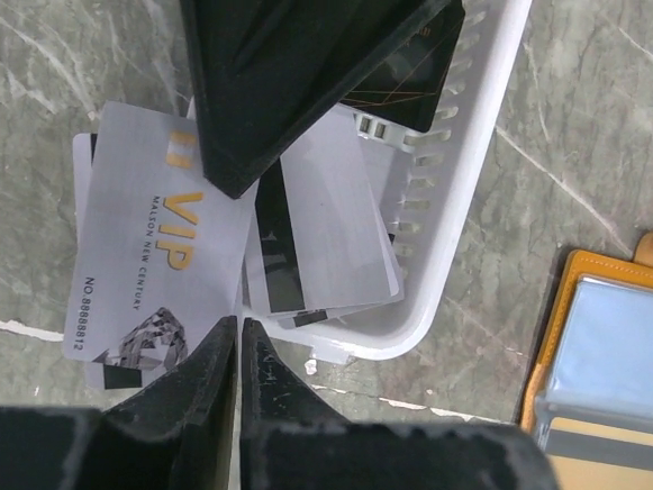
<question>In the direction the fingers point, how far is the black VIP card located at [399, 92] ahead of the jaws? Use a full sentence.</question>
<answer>The approach depth from the fingertips to the black VIP card located at [399, 92] is about 10.3 centimetres.</answer>
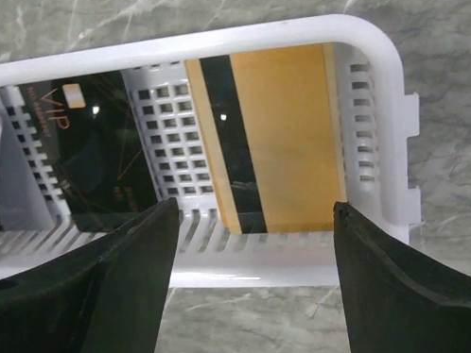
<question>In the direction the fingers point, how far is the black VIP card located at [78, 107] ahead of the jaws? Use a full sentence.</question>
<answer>The approach depth from the fingertips to the black VIP card located at [78, 107] is about 5.5 centimetres.</answer>
